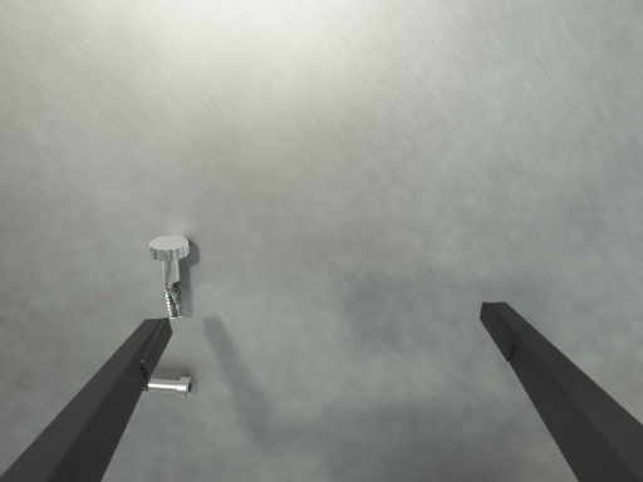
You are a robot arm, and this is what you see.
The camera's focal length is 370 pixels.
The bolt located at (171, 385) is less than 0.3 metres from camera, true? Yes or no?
Yes.
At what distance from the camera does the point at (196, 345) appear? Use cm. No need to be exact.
17
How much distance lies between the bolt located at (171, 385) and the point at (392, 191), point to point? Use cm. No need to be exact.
14
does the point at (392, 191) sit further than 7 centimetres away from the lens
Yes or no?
Yes.
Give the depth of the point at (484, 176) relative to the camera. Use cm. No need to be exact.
14
